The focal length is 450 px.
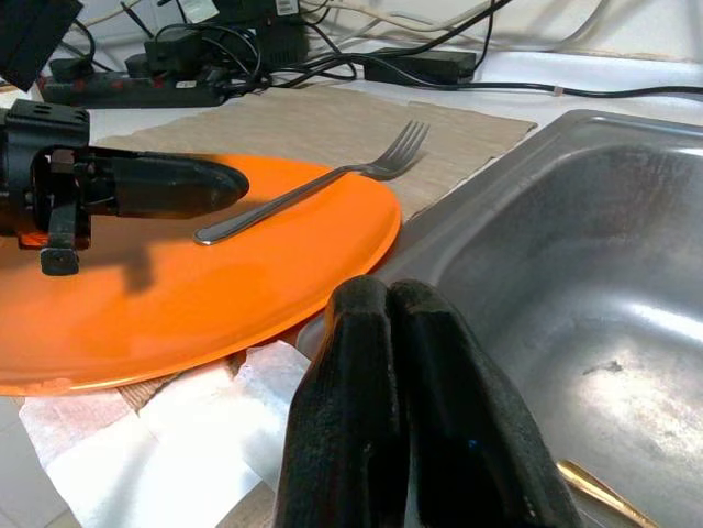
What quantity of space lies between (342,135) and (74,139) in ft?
0.842

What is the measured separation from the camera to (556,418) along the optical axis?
0.359 metres

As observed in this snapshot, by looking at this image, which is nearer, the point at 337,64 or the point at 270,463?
the point at 270,463

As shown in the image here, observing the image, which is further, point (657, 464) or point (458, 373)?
point (657, 464)

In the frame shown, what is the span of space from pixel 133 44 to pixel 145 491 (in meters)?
0.712

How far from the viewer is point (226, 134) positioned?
17.12 inches

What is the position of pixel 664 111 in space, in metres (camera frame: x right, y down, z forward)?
(0.305, -0.143, 0.416)

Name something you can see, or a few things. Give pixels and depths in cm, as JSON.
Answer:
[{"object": "thin gold-coloured utensil", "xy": [598, 495], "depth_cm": 30.7}]

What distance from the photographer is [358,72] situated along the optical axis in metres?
0.606

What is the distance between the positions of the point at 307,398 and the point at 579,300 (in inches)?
16.98

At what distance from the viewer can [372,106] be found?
0.482 metres

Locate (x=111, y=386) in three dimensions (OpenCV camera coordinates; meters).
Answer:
(-0.089, 0.048, 0.165)

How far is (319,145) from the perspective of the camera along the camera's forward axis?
0.391 metres

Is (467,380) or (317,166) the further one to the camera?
(317,166)

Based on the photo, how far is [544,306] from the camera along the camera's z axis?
41.2 cm

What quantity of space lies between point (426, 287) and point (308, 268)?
0.453ft

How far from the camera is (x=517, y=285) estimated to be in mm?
365

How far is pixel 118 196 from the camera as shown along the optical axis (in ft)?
0.678
